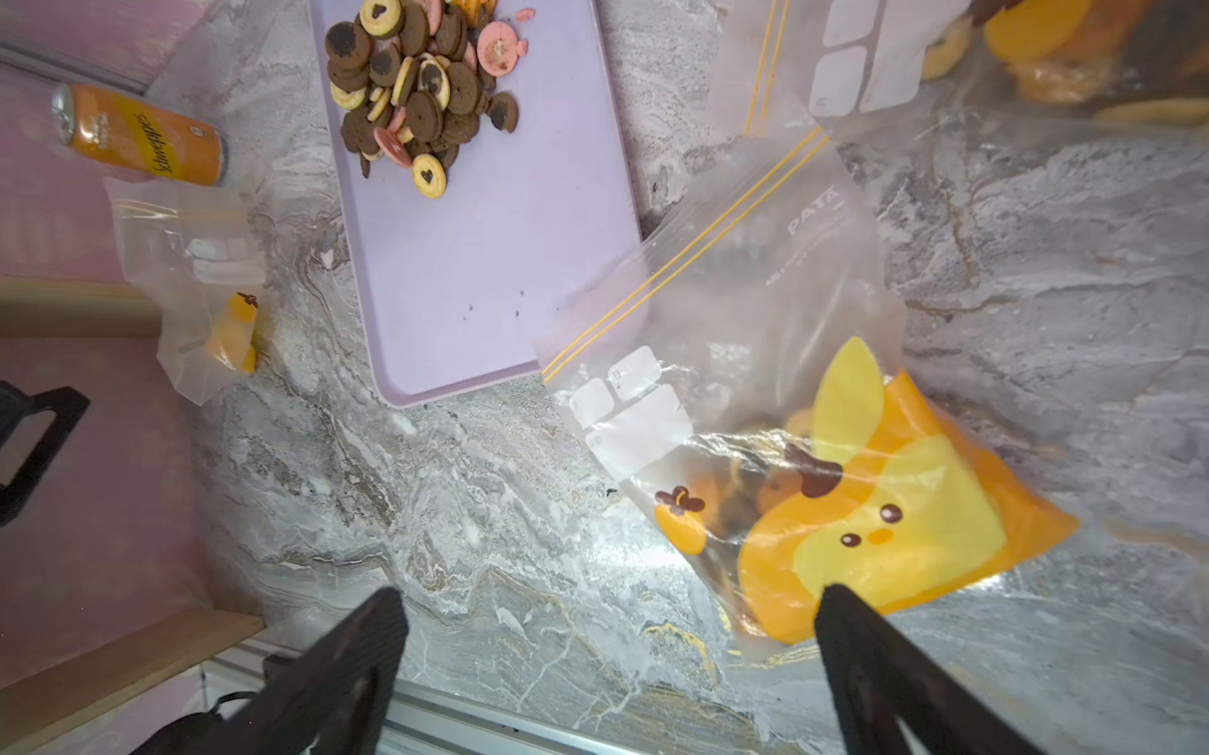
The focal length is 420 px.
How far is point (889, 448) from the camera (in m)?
0.164
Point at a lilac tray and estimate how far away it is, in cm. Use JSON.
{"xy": [468, 263], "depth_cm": 33.2}
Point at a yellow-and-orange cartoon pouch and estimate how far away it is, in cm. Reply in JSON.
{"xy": [896, 512], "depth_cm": 16.6}
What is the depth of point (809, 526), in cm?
18.2
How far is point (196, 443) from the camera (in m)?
0.584
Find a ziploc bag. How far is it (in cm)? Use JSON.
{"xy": [724, 375], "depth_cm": 20.7}
